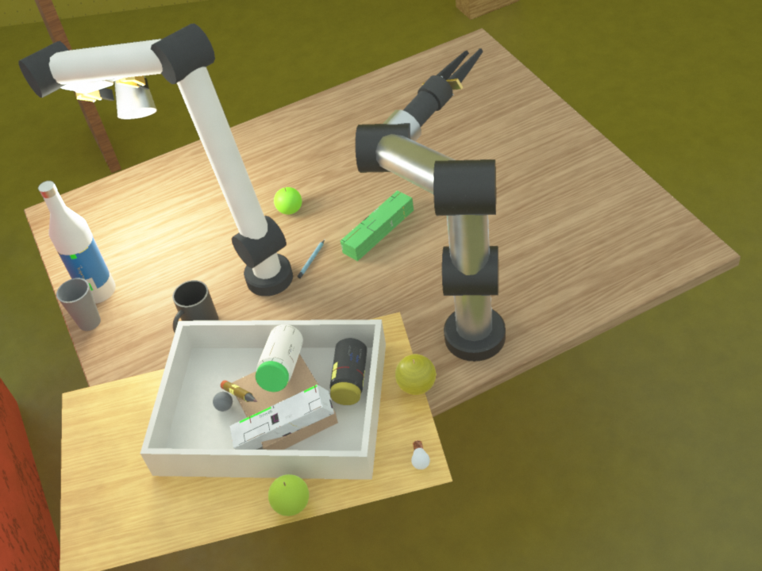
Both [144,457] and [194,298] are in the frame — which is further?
[194,298]

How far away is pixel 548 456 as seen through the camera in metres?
2.352

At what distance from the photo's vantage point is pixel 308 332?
6.029 ft

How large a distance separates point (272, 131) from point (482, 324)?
2.842ft

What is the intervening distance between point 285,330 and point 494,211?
0.489 meters

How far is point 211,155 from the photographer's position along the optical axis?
5.810ft

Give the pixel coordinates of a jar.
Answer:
(348,371)

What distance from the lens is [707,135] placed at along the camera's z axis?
3.072 m

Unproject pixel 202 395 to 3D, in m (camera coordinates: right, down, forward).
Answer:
(-0.342, 0.210, 1.825)

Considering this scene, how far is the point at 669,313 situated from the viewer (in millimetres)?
2606

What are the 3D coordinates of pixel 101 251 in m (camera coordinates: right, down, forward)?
(-0.625, -0.077, 2.131)

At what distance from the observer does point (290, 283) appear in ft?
6.532

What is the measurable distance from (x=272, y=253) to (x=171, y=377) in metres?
0.321

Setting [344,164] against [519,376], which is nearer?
[344,164]

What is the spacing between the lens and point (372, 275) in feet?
6.525

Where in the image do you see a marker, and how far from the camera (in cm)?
(237, 391), 173.2 cm

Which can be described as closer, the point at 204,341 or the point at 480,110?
the point at 204,341

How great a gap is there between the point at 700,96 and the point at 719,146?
0.260 metres

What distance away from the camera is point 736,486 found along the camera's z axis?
224.2 cm
